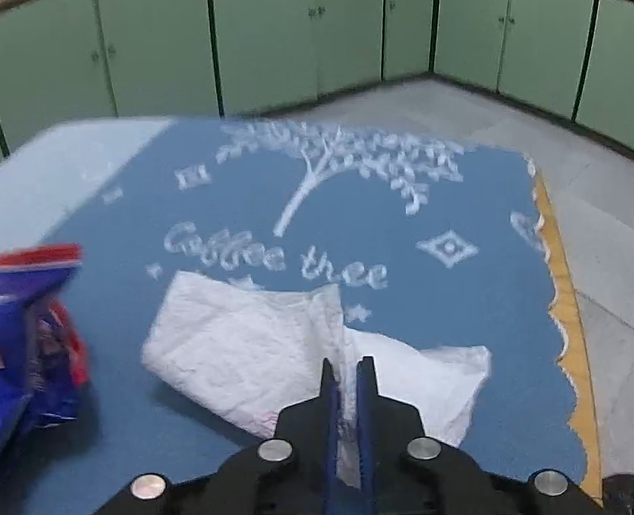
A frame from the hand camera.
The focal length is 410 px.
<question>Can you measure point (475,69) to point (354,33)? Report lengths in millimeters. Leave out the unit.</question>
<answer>758</answer>
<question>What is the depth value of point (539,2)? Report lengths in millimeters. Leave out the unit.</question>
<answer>1529</answer>
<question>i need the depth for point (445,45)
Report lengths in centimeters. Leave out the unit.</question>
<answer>211.6</answer>
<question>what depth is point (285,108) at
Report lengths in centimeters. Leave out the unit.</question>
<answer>181.5</answer>
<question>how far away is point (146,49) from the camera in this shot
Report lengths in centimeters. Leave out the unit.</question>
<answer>128.0</answer>
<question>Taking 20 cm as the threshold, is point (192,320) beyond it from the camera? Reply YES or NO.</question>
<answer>NO</answer>
